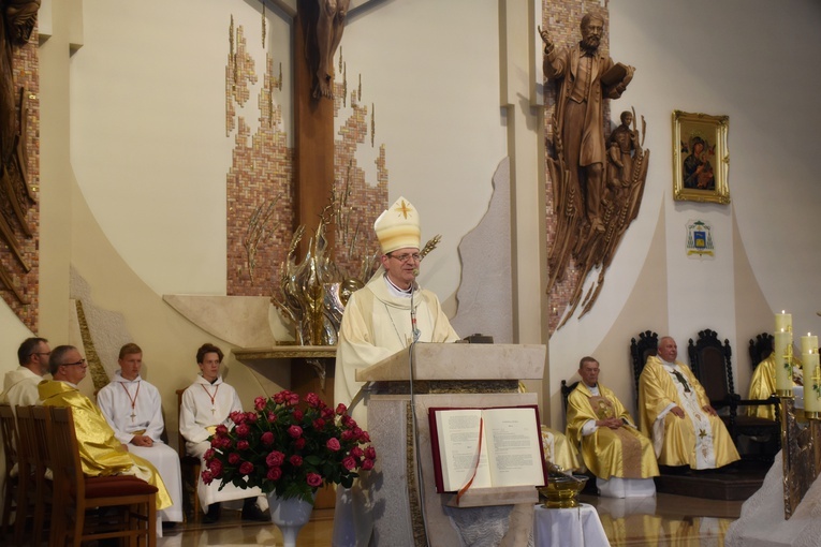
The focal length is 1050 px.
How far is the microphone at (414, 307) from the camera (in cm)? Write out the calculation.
Opposite edges: (415, 276), (417, 341)
True size parallel to the image plane ≈ 30.0 cm
Size in pixels = √((417 - 415)² + (341 - 276)²) = 65 px
Depth = focal length · true size / size in pixels = 1050 · 30.0 / 65 = 484.6 cm
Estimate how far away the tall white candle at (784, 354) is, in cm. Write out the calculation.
Opposite edges: (783, 310), (784, 396)
True size parallel to the image plane ≈ 33.0 cm
Size in pixels = √((784 - 783)² + (396 - 310)²) = 86 px
Depth = focal length · true size / size in pixels = 1050 · 33.0 / 86 = 402.9 cm
